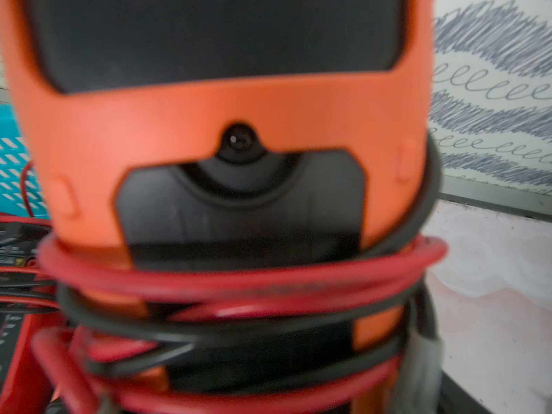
the point at [434, 70] depth value: 172 mm.
greater camera distance (the point at [494, 294], the point at [15, 292]): The point at [494, 294].
farther of the point at [516, 144] and the point at [21, 173]: The point at [516, 144].
camera depth of the point at [453, 245]: 224 mm.
